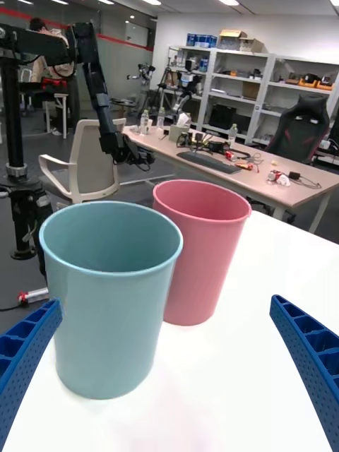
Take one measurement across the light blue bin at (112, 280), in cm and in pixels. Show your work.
True size ≈ 26.4 cm
Edges: (106, 201), (130, 390)
Size in pixels = √((130 - 106)² + (390 - 201)²) = 191 px
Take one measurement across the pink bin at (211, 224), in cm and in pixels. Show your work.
True size ≈ 25.2 cm
Edges: (199, 182), (212, 314)
Size in pixels = √((212 - 199)² + (314 - 182)²) = 133 px
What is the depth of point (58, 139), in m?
4.753
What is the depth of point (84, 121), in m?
1.666
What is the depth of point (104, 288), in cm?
26.6
